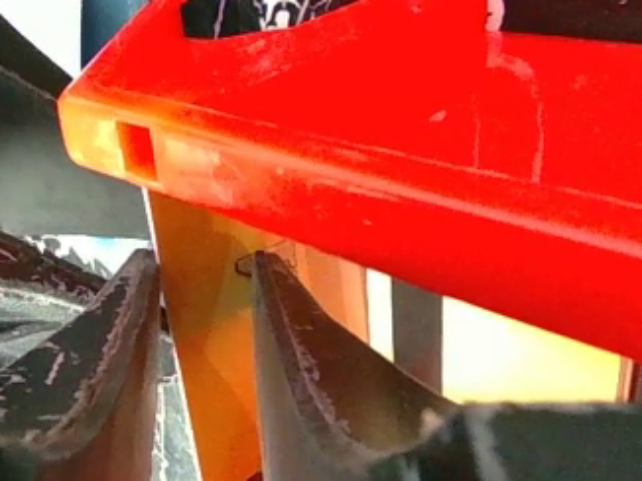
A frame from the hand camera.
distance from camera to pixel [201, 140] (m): 0.086
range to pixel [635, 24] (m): 0.126
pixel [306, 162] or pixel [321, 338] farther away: pixel [321, 338]
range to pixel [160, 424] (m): 0.301
